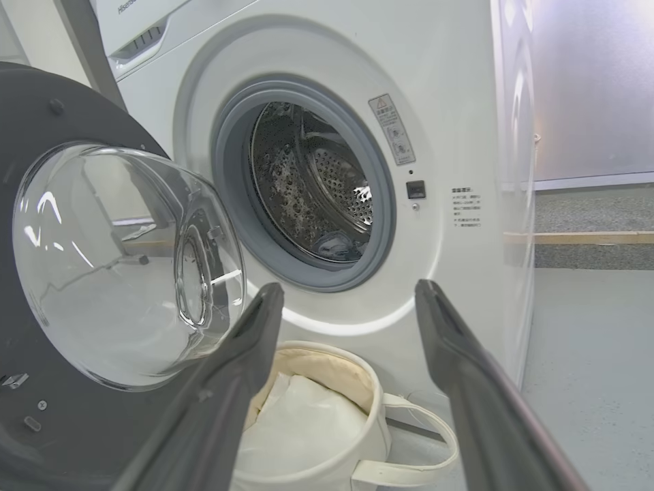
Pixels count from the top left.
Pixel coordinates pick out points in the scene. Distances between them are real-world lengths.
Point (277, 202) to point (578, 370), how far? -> ~71.5 cm
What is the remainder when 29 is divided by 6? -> The remainder is 5.
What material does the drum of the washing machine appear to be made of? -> The drum appears to be made of shiny metal.
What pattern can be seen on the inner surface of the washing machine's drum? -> The inner surface of the drum is covered with many small round holes.
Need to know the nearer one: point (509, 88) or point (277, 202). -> point (509, 88)
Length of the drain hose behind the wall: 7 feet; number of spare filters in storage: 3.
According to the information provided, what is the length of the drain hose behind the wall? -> 7 feet
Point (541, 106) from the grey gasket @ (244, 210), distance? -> ~103.1 cm
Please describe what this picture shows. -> The picture shows a white front-loading washing machine with its round door open, a cream-coloured container with a handle in front of it, and two dark gripper fingers in the foreground.
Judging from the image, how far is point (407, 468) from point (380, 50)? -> ~47.7 cm
